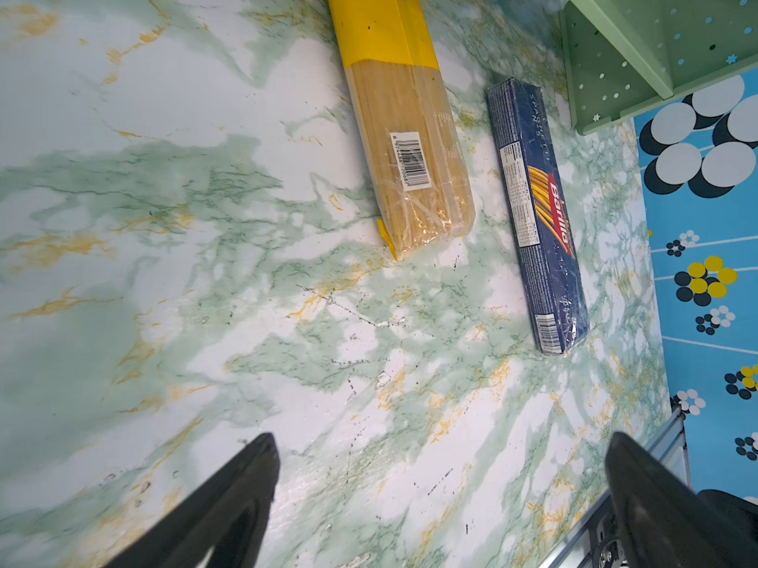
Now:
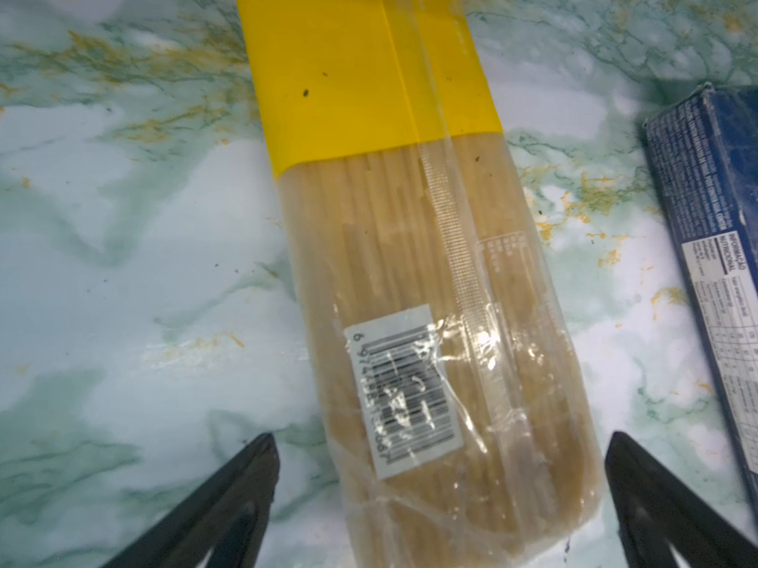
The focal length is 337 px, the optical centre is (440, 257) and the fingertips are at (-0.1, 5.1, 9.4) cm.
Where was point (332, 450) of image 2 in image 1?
[380, 185]
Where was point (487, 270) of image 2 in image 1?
[438, 124]
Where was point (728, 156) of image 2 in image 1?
[518, 109]
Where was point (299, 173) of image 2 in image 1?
[366, 63]
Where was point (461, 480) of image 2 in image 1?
[431, 198]
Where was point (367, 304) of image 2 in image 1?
[393, 126]
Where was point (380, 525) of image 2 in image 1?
[405, 208]
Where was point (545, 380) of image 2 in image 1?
[457, 171]
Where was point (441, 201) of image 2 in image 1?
[421, 92]
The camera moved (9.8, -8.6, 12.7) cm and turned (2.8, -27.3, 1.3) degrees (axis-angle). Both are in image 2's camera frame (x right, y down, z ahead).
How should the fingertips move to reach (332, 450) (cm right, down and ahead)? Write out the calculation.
Match in image 1: (380, 185)
Lens distortion: small, but non-square pixels can throw off triangulation
Depth by eye ≈ 9.5 cm
Right of the camera ≈ -3.1 cm
Down from the camera ≈ 5.1 cm
From the fingertips = (right, down, depth) - fingertips = (-3.1, 5.1, 9.5) - (-0.1, 5.1, 9.4) = (-3.0, 0.0, 0.1) cm
Would the fingertips close on that exact spot? maybe
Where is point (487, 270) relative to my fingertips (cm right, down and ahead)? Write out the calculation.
Match in image 1: (438, 124)
Lens distortion: small, but non-square pixels can throw off triangulation
Depth by eye ≈ 10.3 cm
Right of the camera = (x - centre x) · depth / focal length = (487 - 440) · 10.3 / 337 = 1.4 cm
Down from the camera = (y - centre y) · depth / focal length = (270 - 257) · 10.3 / 337 = 0.4 cm
From the fingertips = (right, down, depth) - fingertips = (1.4, 0.4, 10.3) - (-0.1, 5.1, 9.4) = (1.5, -4.7, 0.9) cm
Would the fingertips close on that exact spot? no
